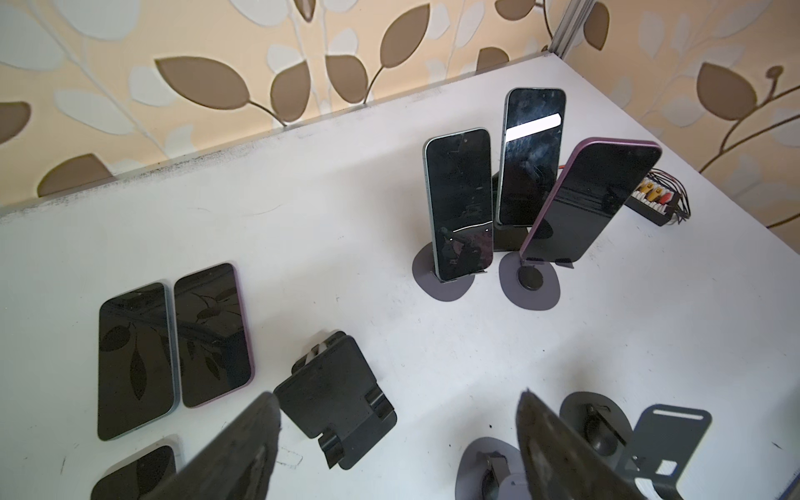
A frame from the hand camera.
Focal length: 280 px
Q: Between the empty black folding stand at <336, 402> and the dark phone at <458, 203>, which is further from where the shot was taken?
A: The dark phone.
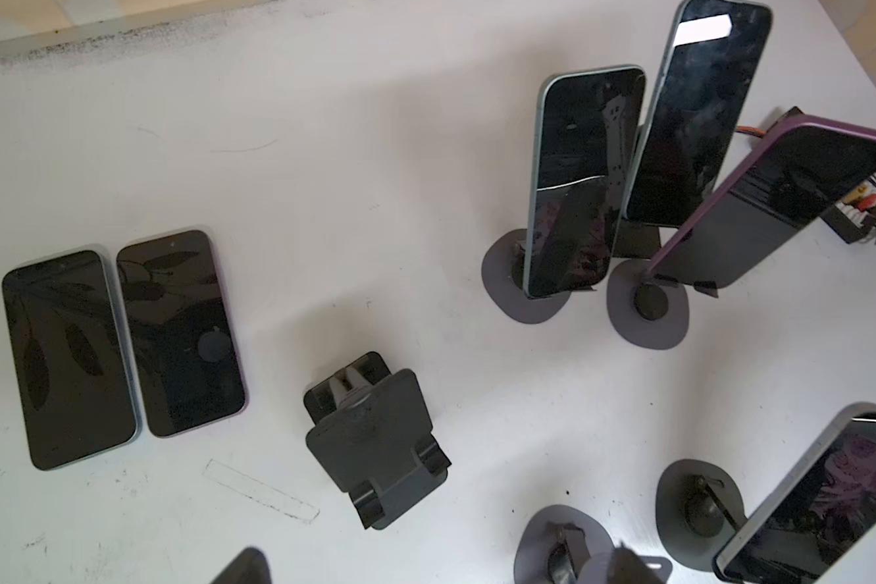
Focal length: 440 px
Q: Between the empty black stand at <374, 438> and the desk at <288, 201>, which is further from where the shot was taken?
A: The desk.
